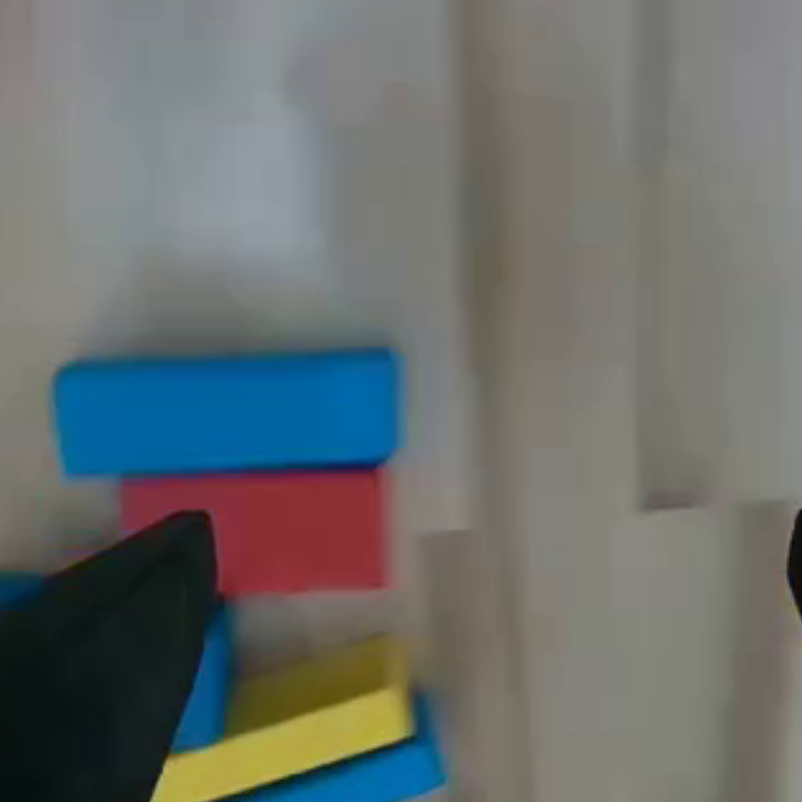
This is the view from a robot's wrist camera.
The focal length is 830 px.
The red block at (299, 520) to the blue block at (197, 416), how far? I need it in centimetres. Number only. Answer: 3.2
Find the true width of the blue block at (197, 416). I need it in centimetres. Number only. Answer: 2.4
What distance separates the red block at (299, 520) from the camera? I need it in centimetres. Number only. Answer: 18.5
